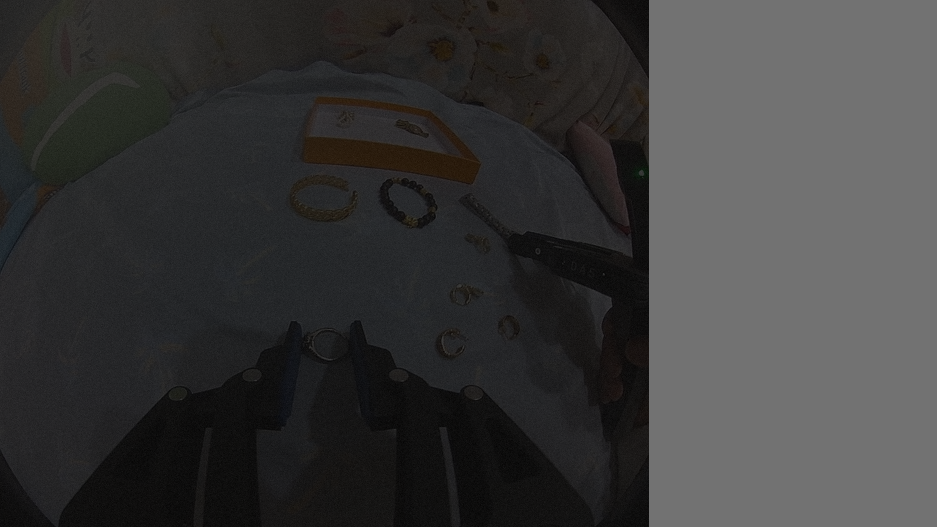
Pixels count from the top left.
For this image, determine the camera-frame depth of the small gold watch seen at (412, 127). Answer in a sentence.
Measured from the camera, the small gold watch seen at (412, 127) is 340 mm away.
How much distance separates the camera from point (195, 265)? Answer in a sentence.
Point (195, 265) lies at roughly 156 mm from the camera.
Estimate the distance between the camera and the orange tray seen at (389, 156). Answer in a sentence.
Measured from the camera, the orange tray seen at (389, 156) is 241 mm away.
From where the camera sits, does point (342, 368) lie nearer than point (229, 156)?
Yes.
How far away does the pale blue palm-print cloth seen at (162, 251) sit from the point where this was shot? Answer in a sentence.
From where the picture was taken, the pale blue palm-print cloth seen at (162, 251) is about 162 mm away.
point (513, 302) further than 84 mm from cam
Yes.
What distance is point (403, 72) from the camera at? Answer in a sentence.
Point (403, 72) appears at a camera distance of 421 mm.
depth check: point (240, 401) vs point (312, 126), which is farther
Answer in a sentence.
Between point (240, 401) and point (312, 126), the object deeper in the scene is point (312, 126).
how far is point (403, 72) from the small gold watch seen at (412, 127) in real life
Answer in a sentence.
A string stretched from the small gold watch seen at (412, 127) to point (403, 72) would measure 232 mm.
